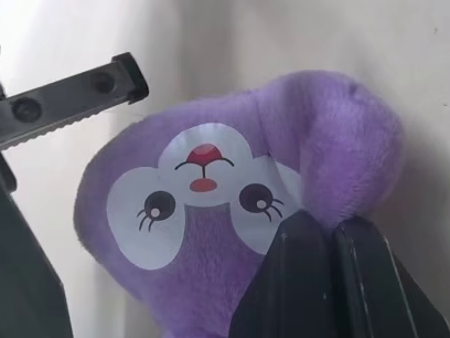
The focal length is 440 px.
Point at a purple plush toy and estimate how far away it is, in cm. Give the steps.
Location: (184, 201)
Edges: (132, 294), (334, 72)
Size in pixels = √((334 - 132)² + (294 - 72)²) = 300 px
Physical size ≈ 7.8 cm
Depth = focal length × physical size / size in pixels = 440 × 7.8 / 300 = 11.4 cm
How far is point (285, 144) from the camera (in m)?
0.111
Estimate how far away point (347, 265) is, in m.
0.072
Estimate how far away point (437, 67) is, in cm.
13.9
